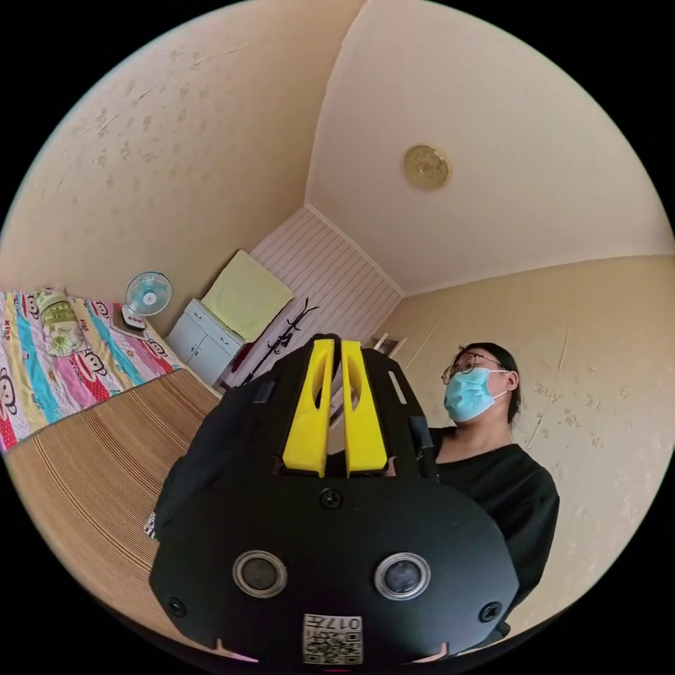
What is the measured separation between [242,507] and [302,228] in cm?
362.5

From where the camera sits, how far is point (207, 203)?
1317 millimetres

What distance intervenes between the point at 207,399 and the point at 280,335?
5.397 feet

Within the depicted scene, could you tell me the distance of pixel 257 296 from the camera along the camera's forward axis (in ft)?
8.035

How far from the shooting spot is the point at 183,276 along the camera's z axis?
5.521 feet

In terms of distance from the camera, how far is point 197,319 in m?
2.087

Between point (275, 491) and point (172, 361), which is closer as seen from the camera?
point (275, 491)

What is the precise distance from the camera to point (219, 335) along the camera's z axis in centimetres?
217.0

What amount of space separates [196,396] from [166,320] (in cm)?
143.4

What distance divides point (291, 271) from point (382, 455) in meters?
3.243

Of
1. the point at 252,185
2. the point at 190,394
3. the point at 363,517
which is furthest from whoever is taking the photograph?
the point at 252,185

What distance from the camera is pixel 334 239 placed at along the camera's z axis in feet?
10.323

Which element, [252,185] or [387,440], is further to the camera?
[252,185]

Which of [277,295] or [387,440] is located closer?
[387,440]

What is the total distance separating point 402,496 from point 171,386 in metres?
1.516

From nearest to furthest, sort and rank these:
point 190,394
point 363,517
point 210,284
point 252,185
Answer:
point 363,517, point 190,394, point 252,185, point 210,284

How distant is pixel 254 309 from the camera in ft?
8.002

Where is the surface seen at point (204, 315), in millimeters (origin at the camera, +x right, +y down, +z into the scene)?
(-1730, -358, 2119)

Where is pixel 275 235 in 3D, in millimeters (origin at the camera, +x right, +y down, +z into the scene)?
(-1111, -1785, 2863)

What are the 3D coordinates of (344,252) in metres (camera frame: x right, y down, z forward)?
(0.023, -1.579, 3.198)

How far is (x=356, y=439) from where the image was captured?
69 millimetres

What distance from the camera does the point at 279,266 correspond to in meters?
2.904

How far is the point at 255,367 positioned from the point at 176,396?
1703mm
